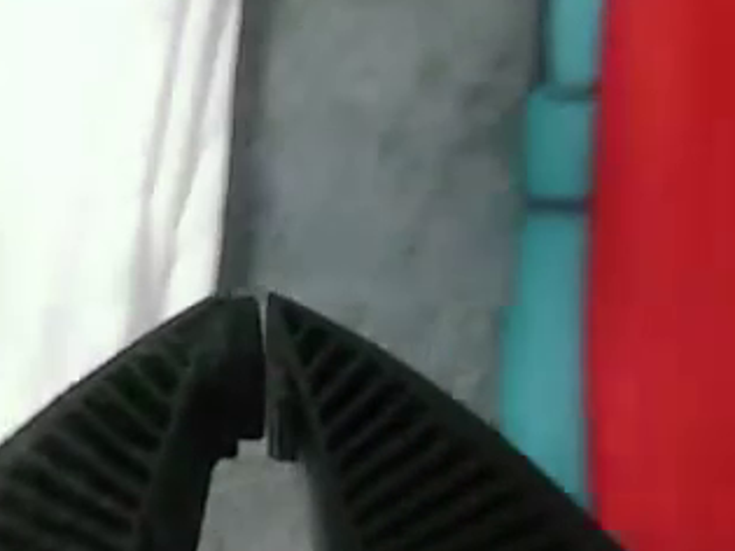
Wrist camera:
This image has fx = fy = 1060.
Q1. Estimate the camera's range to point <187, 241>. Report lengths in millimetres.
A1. 188 mm

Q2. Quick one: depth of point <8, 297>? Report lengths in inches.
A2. 7.6 in

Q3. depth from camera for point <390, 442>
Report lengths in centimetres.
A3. 10.7 cm

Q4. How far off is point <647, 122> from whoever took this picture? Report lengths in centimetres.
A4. 17.2 cm

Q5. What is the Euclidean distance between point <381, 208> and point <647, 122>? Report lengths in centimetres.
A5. 5.4 cm

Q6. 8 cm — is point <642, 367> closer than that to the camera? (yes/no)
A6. No

